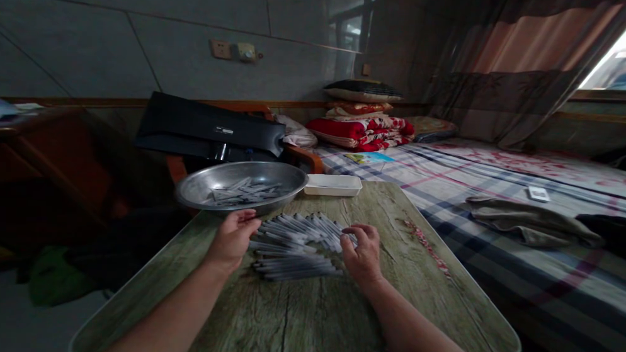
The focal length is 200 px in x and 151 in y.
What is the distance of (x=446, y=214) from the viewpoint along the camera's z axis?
64.0 centimetres

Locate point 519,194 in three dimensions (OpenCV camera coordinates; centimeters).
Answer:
(87.3, 10.3, 76.5)

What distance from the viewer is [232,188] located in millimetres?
700

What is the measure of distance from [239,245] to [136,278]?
255mm

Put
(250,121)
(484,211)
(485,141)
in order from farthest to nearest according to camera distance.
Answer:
(485,141) > (250,121) > (484,211)

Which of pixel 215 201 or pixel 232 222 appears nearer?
pixel 232 222

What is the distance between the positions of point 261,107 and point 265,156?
1.701 ft

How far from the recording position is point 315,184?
0.773 meters

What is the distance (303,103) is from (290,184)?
3.537 feet

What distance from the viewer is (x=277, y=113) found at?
1.402 meters

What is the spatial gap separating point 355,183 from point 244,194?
404 millimetres

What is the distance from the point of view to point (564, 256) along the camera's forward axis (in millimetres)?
448

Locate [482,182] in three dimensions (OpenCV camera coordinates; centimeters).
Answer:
(79.8, 3.8, 86.8)

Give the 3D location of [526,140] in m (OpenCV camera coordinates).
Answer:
(1.755, -0.383, 1.533)

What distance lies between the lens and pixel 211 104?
1.242 meters

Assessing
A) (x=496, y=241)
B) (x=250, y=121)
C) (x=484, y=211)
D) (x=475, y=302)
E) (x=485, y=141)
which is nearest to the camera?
(x=475, y=302)

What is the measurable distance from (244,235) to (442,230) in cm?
60.9

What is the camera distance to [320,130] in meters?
1.374

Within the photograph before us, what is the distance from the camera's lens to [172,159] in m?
0.960

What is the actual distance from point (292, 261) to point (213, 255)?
167 millimetres

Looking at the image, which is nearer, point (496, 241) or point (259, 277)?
point (259, 277)

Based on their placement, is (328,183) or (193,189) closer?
(193,189)

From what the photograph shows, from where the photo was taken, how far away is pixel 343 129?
1.235 metres
